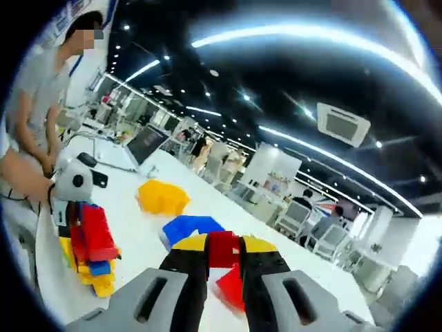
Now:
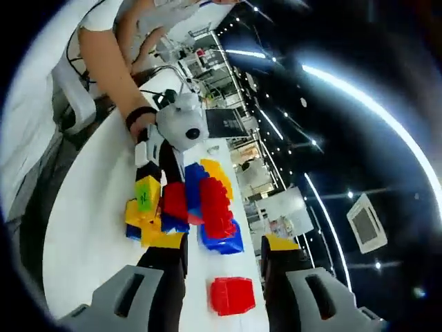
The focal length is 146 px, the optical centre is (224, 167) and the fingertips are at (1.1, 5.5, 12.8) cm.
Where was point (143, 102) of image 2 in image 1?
[50, 183]
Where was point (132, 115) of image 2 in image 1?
[48, 200]
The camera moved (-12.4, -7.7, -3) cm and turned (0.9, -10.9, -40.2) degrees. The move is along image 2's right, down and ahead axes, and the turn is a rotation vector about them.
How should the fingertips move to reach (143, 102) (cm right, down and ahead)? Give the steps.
In image 1: (50, 183)
Lens distortion: too large to triangulate
Depth by eye ≈ 23.3 cm
Right of the camera ≈ -15.7 cm
Down from the camera ≈ -12.8 cm
From the fingertips = (right, down, depth) - fingertips = (-15.7, -12.8, 23.3) - (1.1, 5.5, 12.8) = (-16.8, -18.3, 10.5) cm
Between the fingers? no
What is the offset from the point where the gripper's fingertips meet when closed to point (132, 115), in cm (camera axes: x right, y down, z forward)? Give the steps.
In image 1: (48, 200)
Lens distortion: too large to triangulate
Depth by eye ≈ 21.9 cm
Right of the camera ≈ -16.9 cm
Down from the camera ≈ -9.5 cm
From the fingertips = (right, down, depth) - fingertips = (-16.9, -9.5, 21.9) - (1.1, 5.5, 12.8) = (-18.0, -15.0, 9.1) cm
Between the fingers? no
